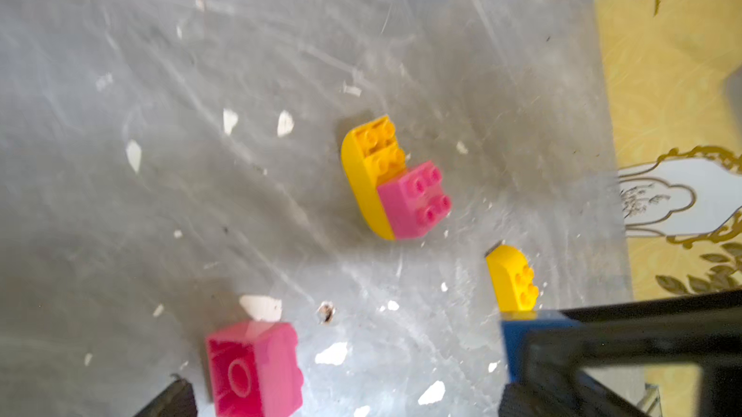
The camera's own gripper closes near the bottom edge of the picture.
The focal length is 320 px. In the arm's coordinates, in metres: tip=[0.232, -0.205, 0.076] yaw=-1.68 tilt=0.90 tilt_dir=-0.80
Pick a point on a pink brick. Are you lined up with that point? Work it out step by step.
Pink brick: pixel (414, 200)
Where the gripper would land, going straight down: (277, 368)
Offset right in the image ≈ 0.070 m
Offset up in the image ≈ 0.071 m
Image right, in the arm's axes = (cos(yaw), sin(yaw)) = (cos(-1.68), sin(-1.68)) = (-0.109, -0.994)
Image up, in the arm's axes = (-sin(yaw), cos(yaw)) = (0.994, -0.109)
Move = offset right × image right + offset up × image up = 0.070 × (-0.109, -0.994) + 0.071 × (0.994, -0.109) = (0.063, -0.077) m
Target = tip + move = (0.232, -0.205) + (0.063, -0.077) = (0.295, -0.282) m
Distance to move = √(0.063² + (-0.077)²) = 0.099 m
Lined up (within 0.02 m)? 0.099 ≥ 0.02, so no
